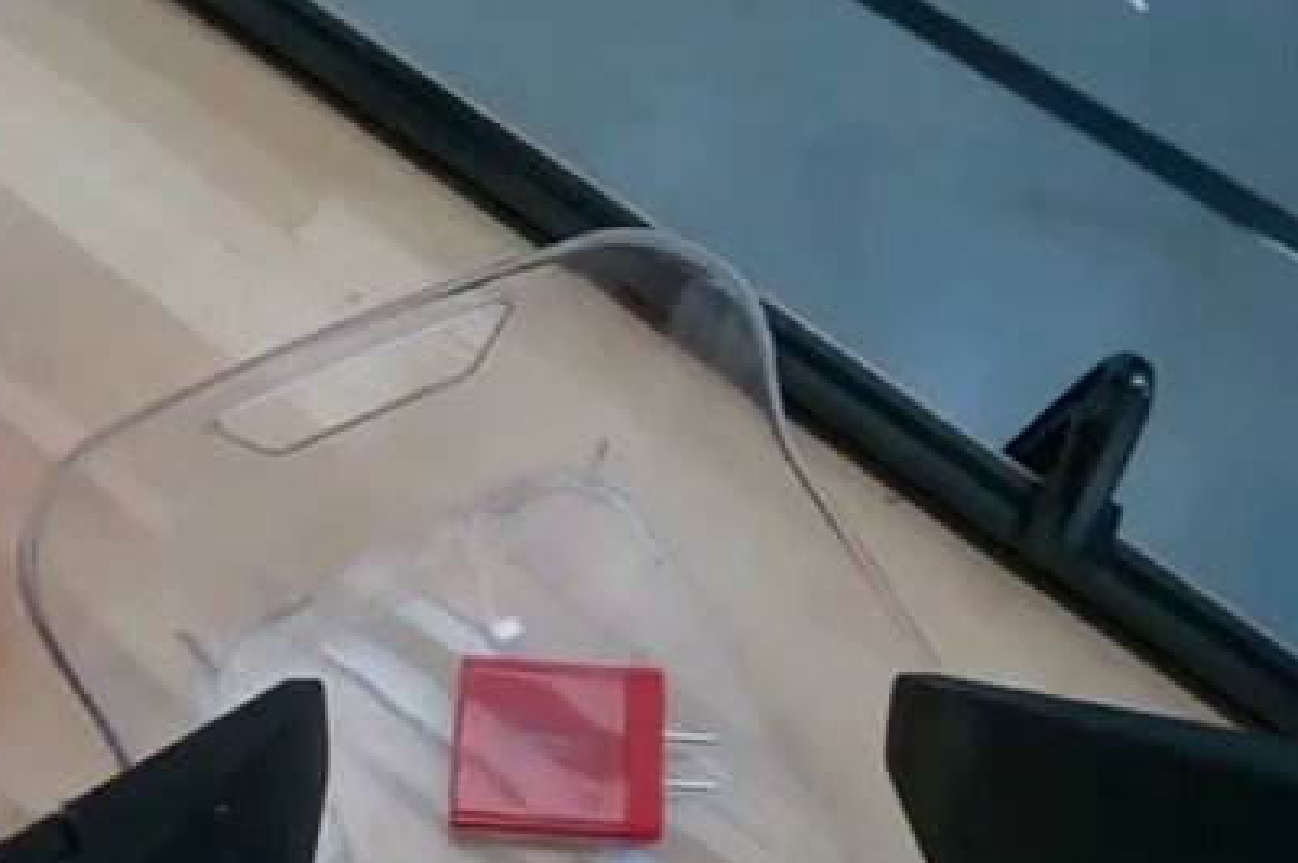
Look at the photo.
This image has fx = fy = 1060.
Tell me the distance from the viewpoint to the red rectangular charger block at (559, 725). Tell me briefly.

I'd say 27.9 cm.

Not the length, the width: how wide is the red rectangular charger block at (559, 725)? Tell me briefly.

Best guess: 5.4 cm.

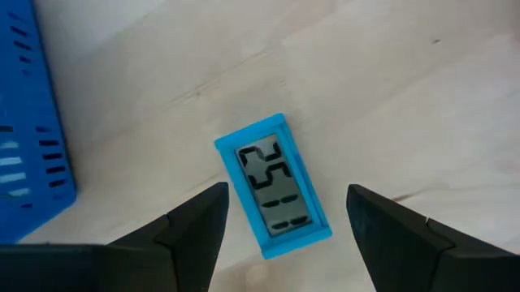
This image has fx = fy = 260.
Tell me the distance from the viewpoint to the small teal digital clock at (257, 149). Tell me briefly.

I'd say 12.6 cm.

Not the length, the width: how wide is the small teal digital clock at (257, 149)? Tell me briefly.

Best guess: 3.4 cm.

